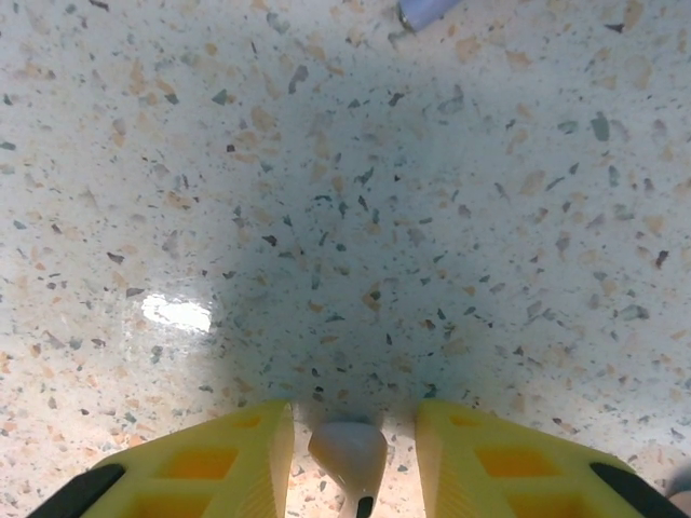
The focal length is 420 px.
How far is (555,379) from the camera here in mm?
90

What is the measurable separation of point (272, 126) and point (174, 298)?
3.9 centimetres

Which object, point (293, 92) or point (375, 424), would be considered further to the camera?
point (375, 424)

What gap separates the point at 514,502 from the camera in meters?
0.06

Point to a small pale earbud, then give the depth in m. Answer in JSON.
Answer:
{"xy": [346, 451], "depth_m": 0.084}

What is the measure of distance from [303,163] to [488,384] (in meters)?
0.06

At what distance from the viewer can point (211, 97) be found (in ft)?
0.24

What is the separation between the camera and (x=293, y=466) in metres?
0.10

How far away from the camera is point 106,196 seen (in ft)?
0.26

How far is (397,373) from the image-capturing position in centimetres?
9.0

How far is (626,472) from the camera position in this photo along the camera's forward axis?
0.06 metres

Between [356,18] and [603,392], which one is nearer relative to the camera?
[356,18]

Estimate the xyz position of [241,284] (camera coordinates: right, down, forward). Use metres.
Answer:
(-0.021, 0.004, 0.084)

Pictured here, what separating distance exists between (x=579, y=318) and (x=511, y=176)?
3.3 centimetres

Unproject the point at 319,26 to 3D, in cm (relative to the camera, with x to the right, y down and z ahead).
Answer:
(-0.5, -4.0, 7.0)

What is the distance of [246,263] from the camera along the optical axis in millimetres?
83

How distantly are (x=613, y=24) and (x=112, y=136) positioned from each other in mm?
89
